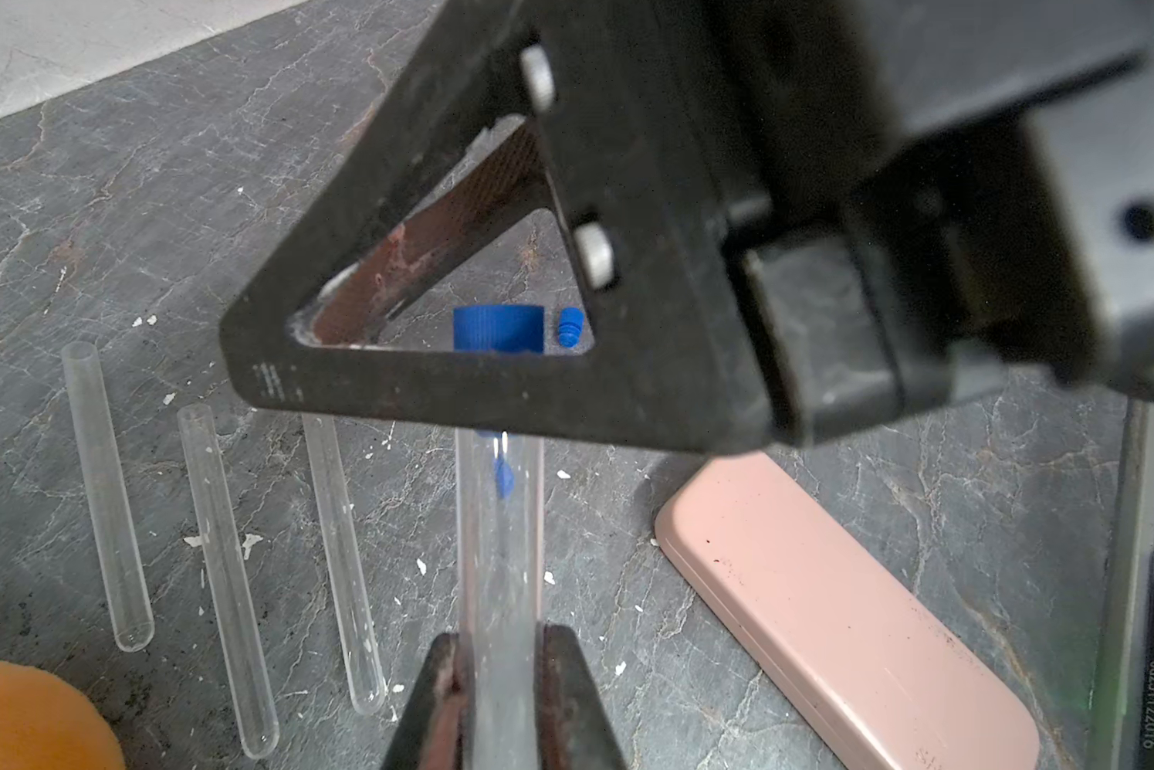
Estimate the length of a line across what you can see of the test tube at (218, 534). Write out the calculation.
Physical span ≈ 15.5 cm
Edges: (192, 404), (264, 757)
Span in the image = √((264 − 192)² + (757 − 404)²) = 360 px
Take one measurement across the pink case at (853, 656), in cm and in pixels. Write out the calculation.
Physical span ≈ 7.2 cm
Edges: (797, 709), (916, 599)
Span in the image = √((916 − 797)² + (709 − 599)²) = 162 px
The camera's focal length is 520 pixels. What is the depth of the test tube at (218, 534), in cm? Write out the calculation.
Depth = focal length × physical span ÷ span in the image = 520 × 15.5 ÷ 360 = 22.4 cm
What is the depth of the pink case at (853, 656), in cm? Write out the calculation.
Depth = focal length × physical span ÷ span in the image = 520 × 7.2 ÷ 162 = 23.1 cm
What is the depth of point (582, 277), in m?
0.06
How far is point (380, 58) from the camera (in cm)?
45.0
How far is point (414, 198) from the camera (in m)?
0.08
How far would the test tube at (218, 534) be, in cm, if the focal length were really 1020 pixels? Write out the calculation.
Depth = focal length × physical span ÷ span in the image = 1020 × 15.5 ÷ 360 = 43.9 cm
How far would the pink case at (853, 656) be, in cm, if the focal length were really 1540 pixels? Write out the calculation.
Depth = focal length × physical span ÷ span in the image = 1540 × 7.2 ÷ 162 = 68.4 cm
